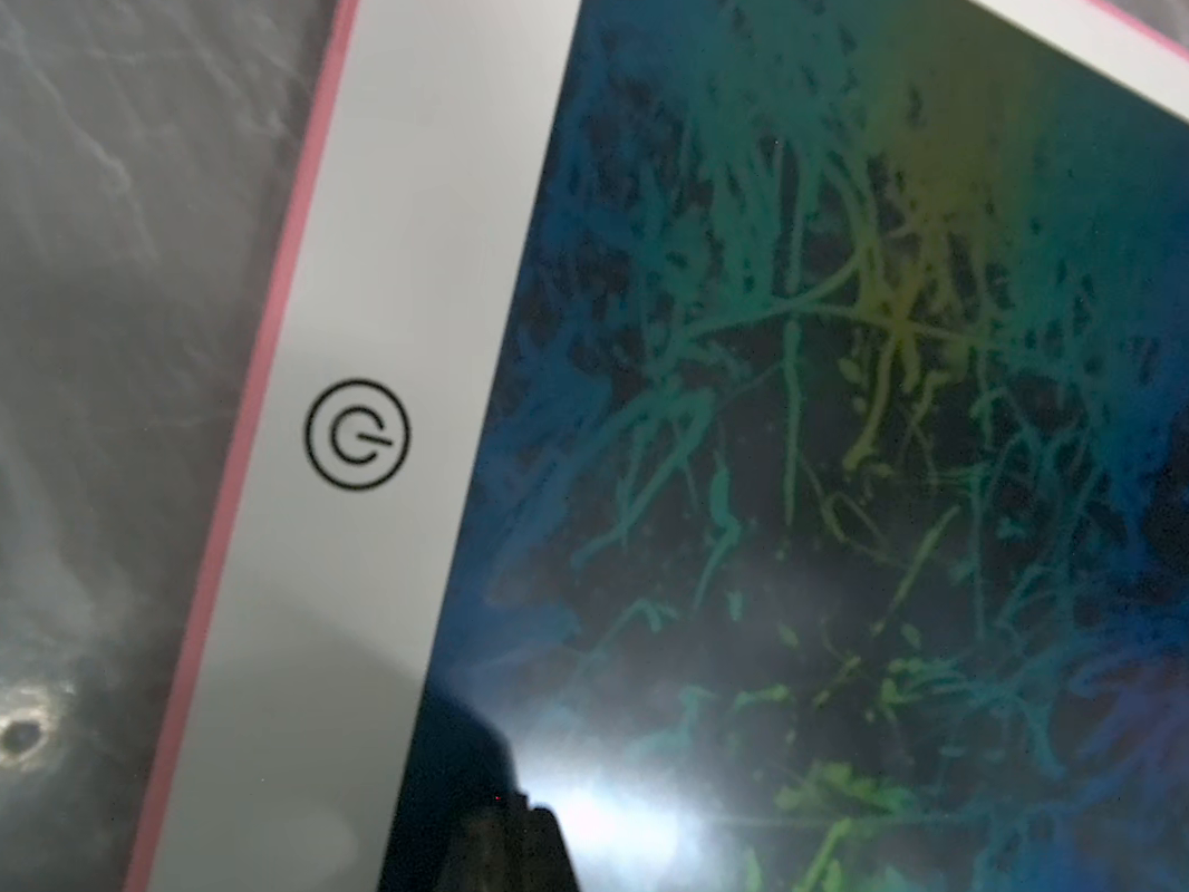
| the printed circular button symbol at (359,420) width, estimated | 0.012m |
